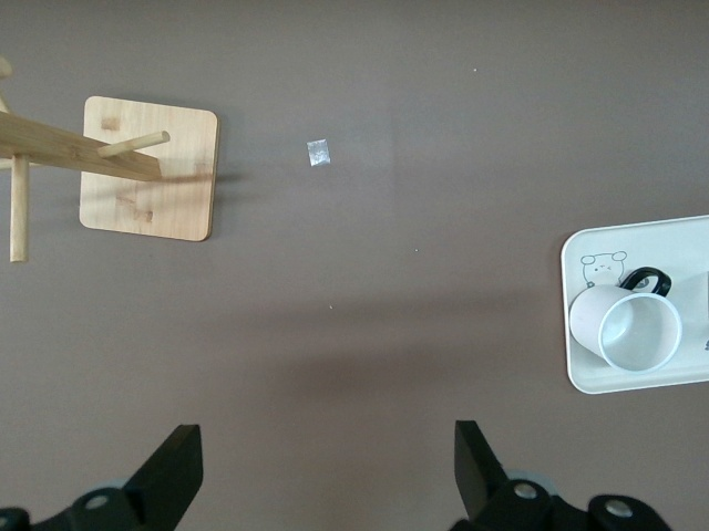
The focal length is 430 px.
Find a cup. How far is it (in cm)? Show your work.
Location: (632, 329)
Edge pixels: (613, 286), (646, 372)
Apparent size = √((646 - 613)² + (372 - 286)²) = 92 px
Real size ≈ 10.5 cm
Depth = focal length · real size / apparent size = 430 · 10.5 / 92 = 49.1 cm
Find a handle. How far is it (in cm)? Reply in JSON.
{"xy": [640, 273], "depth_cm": 53.1}
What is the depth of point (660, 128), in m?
0.53
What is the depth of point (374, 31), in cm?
51.6
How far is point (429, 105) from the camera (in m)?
0.53
